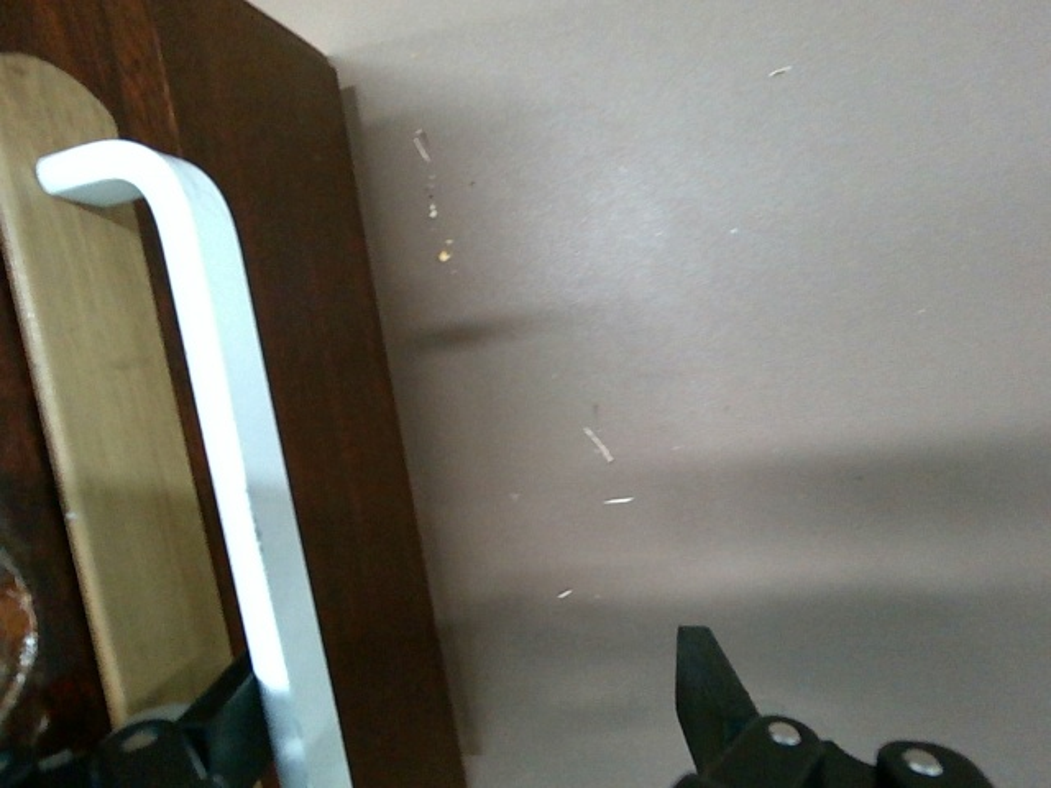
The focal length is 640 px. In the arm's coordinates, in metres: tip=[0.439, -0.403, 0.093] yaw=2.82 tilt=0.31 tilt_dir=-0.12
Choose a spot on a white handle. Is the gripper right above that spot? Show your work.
White handle: pixel (215, 444)
Going straight down, the gripper lands at: (580, 517)
Offset right in the picture ≈ -0.039 m
Offset up in the picture ≈ 0.060 m
Picture right, in the arm's axes = (cos(yaw), sin(yaw)) = (cos(2.82), sin(2.82)) = (-0.949, 0.316)
Picture up, in the arm's axes = (-sin(yaw), cos(yaw)) = (-0.316, -0.949)
Move = offset right × picture right + offset up × picture up = -0.039 × (-0.949, 0.316) + 0.060 × (-0.316, -0.949) = (0.018, -0.069) m
Target = tip + move = (0.439, -0.403) + (0.018, -0.069) = (0.457, -0.472) m
Distance to move = √(0.018² + (-0.069)²) = 0.071 m
Lined up (within 0.02 m)? 0.071 ≥ 0.02, so no
